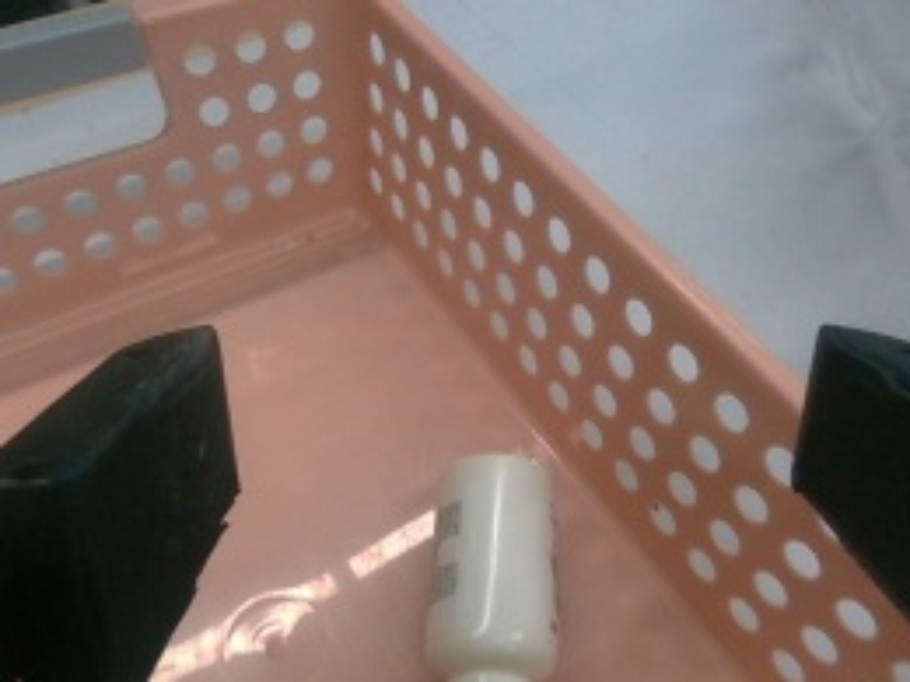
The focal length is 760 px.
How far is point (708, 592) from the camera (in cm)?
19.1
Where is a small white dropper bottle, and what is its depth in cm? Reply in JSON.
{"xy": [491, 585], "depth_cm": 17.5}
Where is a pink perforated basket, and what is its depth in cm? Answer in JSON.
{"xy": [575, 334], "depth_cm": 19.6}
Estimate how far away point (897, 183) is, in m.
0.310
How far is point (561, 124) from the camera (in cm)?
31.9
